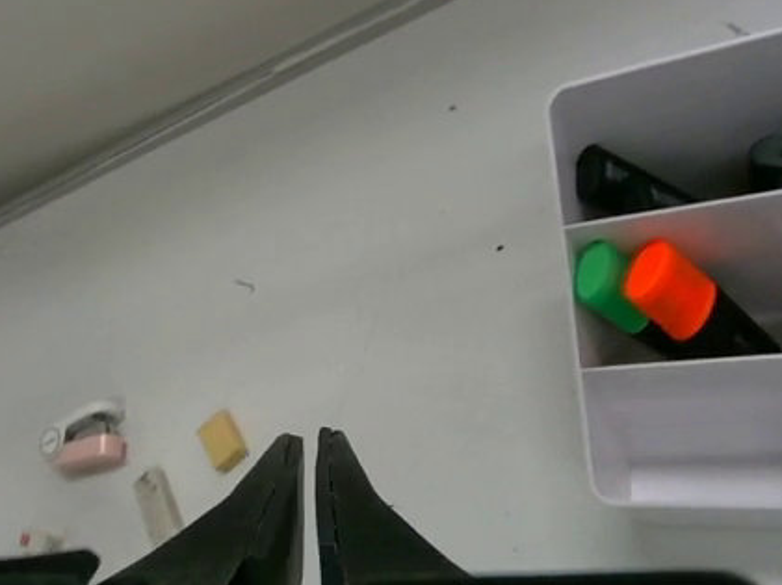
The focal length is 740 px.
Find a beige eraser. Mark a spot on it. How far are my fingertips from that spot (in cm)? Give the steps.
Where the fingertips would meet: pixel (312, 447), depth ≈ 14.9 cm
Beige eraser: pixel (220, 435), depth ≈ 46.7 cm
Forward = object depth − fingertip depth = 46.7 − 14.9 = 31.8 cm
Right of the fingertips ≈ -7.0 cm
Down from the fingertips ≈ 3.4 cm
Distance = √(forward² + right² + down²) = √(31.8² + (-7.0)² + 3.4²) = 32.7 cm
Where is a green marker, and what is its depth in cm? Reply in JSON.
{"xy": [600, 268], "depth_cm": 27.6}
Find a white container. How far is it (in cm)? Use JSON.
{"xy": [745, 441], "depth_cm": 31.8}
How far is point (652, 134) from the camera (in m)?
0.289
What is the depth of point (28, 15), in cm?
54.9
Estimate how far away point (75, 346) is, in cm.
59.1
